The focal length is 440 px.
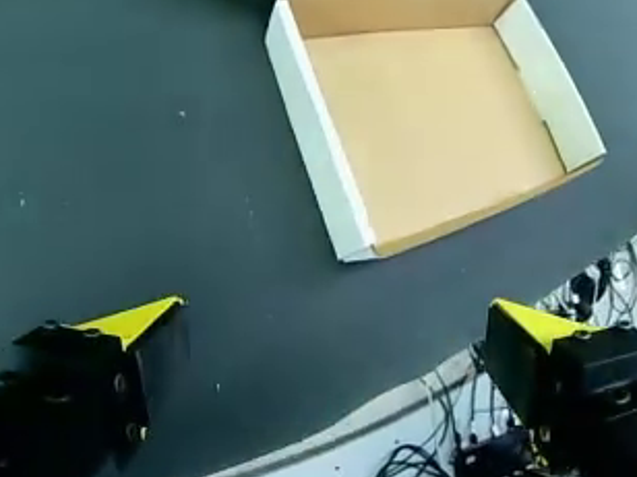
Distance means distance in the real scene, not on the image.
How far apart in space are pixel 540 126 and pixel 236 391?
0.272 m

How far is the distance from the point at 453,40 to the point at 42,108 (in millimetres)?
277

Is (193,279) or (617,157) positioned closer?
(193,279)

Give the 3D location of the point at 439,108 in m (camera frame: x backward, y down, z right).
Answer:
(-0.265, -0.083, 0.078)

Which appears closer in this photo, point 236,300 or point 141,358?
point 141,358

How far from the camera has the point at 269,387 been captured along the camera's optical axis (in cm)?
21.1

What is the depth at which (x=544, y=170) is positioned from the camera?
28.2 cm

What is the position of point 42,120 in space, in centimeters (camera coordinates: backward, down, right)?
(-19.7, -5.6, -15.1)

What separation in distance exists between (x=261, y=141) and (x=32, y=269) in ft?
0.465

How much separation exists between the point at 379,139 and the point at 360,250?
0.268 feet

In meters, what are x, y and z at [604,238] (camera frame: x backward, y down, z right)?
(-0.292, 0.010, 0.224)

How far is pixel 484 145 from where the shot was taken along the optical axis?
0.270 m

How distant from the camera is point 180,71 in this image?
22.4 cm

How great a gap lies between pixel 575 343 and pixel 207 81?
0.219 meters

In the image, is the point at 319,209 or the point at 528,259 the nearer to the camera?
the point at 319,209

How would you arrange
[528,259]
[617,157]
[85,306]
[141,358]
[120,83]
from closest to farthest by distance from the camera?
1. [141,358]
2. [85,306]
3. [120,83]
4. [528,259]
5. [617,157]

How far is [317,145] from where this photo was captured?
21.2 cm

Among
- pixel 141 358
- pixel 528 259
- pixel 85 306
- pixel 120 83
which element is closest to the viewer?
pixel 141 358

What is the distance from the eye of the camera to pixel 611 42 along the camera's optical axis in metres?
0.353

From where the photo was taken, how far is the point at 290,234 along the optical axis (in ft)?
0.744

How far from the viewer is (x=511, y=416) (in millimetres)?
973

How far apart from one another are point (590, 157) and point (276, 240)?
0.731 ft

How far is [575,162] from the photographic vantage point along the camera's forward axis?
27.5 cm
